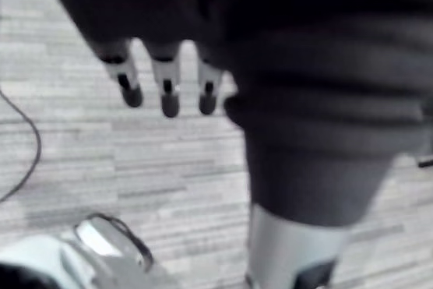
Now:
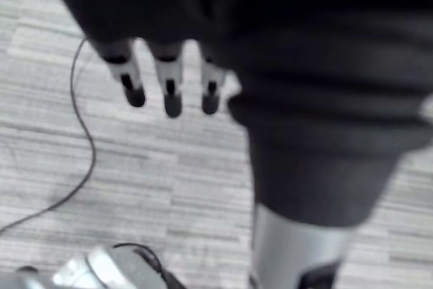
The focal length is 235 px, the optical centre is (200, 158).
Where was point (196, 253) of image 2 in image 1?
[150, 209]
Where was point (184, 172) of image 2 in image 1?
[122, 138]
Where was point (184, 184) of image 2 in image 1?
[125, 149]
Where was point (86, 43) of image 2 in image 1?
out of view
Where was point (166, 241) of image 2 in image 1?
[119, 204]
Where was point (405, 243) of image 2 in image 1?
hidden
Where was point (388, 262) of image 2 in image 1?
hidden
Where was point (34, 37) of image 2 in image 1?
out of view
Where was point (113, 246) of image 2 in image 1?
[67, 220]
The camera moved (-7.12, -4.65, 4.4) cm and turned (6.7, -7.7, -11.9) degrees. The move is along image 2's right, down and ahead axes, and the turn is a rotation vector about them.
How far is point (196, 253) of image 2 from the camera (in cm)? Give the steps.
Same point in image 1: (150, 209)
Lens distortion: small
Without the rotation = (150, 209) rotated by (-6.7, 7.7, 11.9) degrees = (169, 229)
Parallax in x = 169 - 196 = -27 px
Pixels from centre = 169 - 200 = -31 px
Depth = (focal length × move right - pixels from centre × move ahead) / parallax = (235 × (-7.12) - (-31) × 4.4) / (-27) = (-1673.2 - (-136.4)) / (-27) = -1536.8 / (-27) = 56.9 cm
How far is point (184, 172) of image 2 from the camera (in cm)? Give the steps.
Same point in image 1: (122, 138)
Lens distortion: small
Without the rotation = (122, 138) rotated by (-6.7, 7.7, 11.9) degrees = (159, 154)
Parallax in x = 159 - 184 = -25 px
Pixels from centre = 159 - 200 = -41 px
Depth = (focal length × move right - pixels from centre × move ahead) / parallax = (235 × (-7.12) - (-41) × 4.4) / (-25) = (-1673.2 - (-180.4)) / (-25) = -1492.8 / (-25) = 59.7 cm
